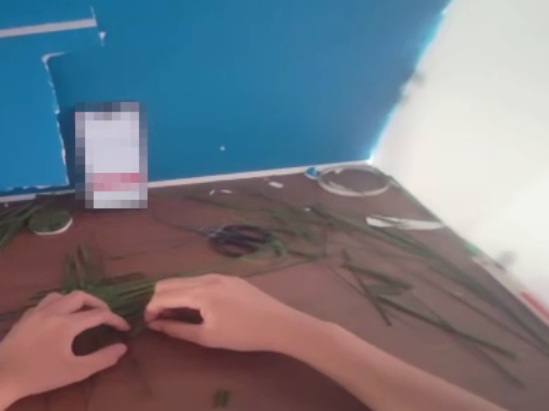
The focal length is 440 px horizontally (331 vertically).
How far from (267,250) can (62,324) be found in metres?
0.26

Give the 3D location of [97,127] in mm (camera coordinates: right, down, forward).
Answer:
(-192, -124, 498)

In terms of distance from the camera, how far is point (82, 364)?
0.31 meters

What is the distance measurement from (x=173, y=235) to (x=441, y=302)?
0.27m

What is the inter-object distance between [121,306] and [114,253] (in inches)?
3.99

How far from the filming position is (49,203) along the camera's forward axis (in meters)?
0.55

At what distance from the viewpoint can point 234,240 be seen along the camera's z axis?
0.53 meters

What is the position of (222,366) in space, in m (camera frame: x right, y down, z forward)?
(-0.036, 0.178, 0.370)

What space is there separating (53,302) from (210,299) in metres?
0.14

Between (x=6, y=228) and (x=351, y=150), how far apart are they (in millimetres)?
477

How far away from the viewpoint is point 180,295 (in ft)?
1.18

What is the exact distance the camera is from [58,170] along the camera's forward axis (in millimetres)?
475

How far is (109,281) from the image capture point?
0.44 m

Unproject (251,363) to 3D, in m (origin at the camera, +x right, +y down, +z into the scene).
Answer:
(-0.014, 0.176, 0.381)

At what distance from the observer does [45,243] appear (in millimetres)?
478

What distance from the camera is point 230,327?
0.36 metres

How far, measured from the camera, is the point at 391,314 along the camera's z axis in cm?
46.8
